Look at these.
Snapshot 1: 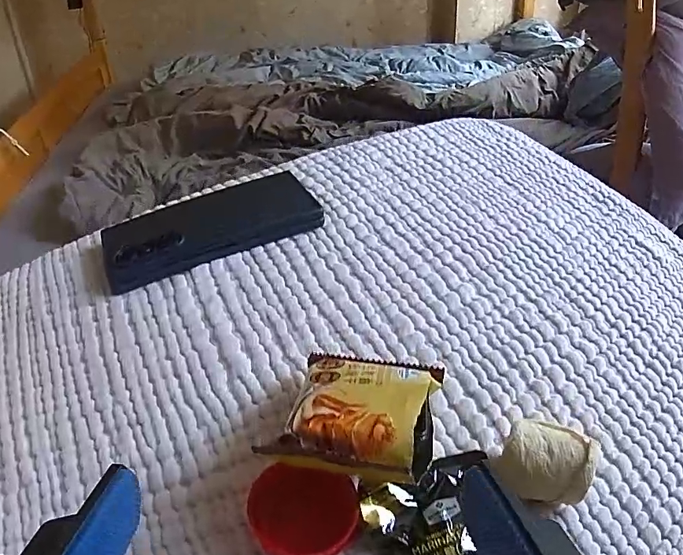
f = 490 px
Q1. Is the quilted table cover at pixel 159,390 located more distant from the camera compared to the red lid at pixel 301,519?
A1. yes

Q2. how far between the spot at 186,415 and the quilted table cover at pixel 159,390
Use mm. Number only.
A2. 24

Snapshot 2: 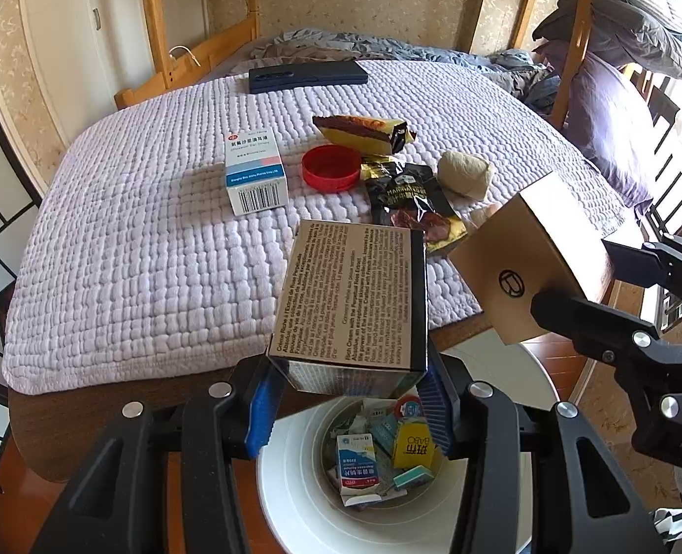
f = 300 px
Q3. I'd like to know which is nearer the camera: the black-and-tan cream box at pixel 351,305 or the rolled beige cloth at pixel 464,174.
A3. black-and-tan cream box

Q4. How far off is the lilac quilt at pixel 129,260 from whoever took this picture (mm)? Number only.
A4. 182

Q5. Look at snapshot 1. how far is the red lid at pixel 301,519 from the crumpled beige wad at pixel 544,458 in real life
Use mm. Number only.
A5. 105

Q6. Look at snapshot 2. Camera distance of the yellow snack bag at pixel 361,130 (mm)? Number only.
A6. 198

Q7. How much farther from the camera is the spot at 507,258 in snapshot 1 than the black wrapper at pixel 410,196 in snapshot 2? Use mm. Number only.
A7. 113

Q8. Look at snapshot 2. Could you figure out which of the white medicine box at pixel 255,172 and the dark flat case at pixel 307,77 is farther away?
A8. dark flat case

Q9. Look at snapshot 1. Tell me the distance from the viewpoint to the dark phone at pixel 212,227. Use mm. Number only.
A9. 326

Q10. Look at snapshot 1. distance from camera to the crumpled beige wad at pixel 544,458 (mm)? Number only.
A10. 178

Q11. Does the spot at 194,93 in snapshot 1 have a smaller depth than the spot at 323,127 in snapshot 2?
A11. no

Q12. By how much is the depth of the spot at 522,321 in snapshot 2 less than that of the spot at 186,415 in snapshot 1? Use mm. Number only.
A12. 114

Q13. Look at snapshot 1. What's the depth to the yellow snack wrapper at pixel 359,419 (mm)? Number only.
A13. 179

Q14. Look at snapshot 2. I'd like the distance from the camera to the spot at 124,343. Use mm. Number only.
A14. 149

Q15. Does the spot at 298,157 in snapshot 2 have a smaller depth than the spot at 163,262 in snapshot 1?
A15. yes

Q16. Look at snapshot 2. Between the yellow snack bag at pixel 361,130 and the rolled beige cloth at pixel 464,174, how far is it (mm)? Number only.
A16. 86

